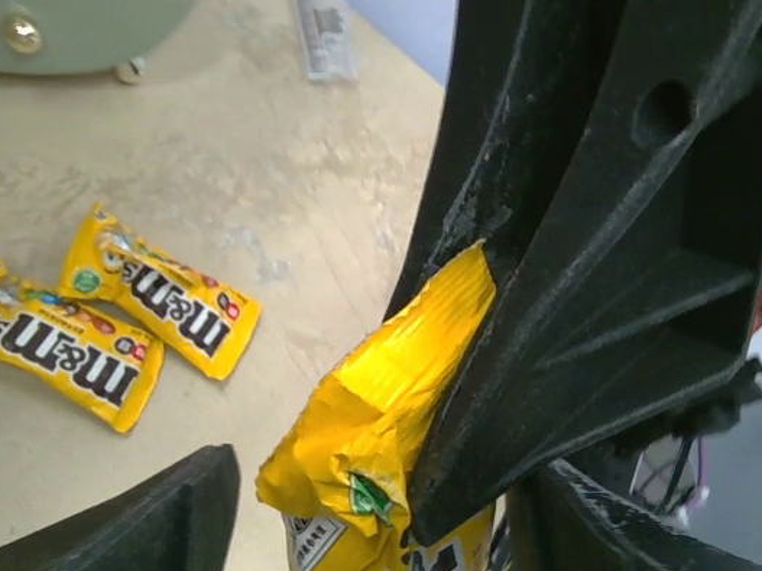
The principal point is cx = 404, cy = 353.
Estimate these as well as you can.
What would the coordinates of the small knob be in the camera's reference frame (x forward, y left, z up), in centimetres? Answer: [38.5, 24.0, 19.9]
